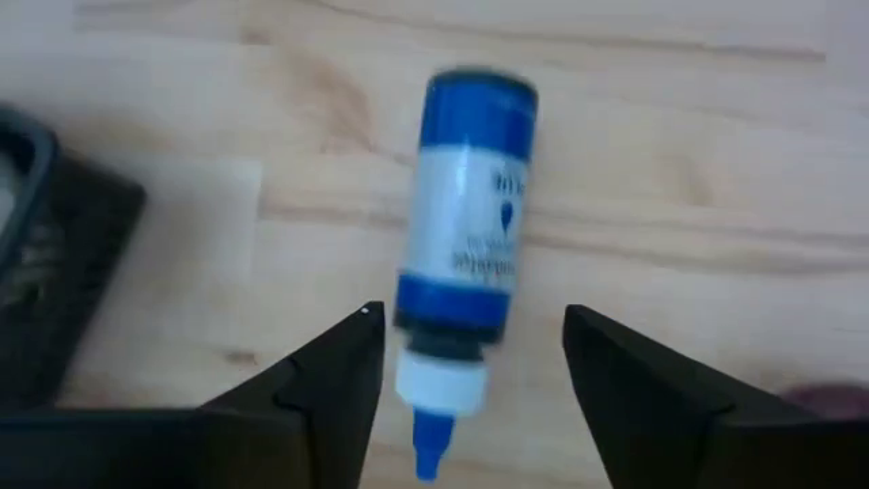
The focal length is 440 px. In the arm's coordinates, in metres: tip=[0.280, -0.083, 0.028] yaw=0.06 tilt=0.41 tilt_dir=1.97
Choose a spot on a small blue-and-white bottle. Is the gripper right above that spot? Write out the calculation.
Small blue-and-white bottle: at (466, 232)
Spot straight below the gripper: (477, 321)
Offset right in the image ≈ -0.003 m
Offset up in the image ≈ 0.022 m
Image right, in the arm's axes = (cos(yaw), sin(yaw)) = (cos(0.06), sin(0.06)) = (0.998, 0.060)
Image up, in the arm's axes = (-sin(yaw), cos(yaw)) = (-0.060, 0.998)
Move = offset right × image right + offset up × image up = -0.003 × (0.998, 0.060) + 0.022 × (-0.060, 0.998) = (-0.004, 0.022) m
Goal = tip + move = (0.280, -0.083) + (-0.004, 0.022) = (0.276, -0.061) m
Length of the move = √((-0.004)² + 0.022²) = 0.022 m
Lined up (within 0.02 m)? 0.022 ≥ 0.02, so no
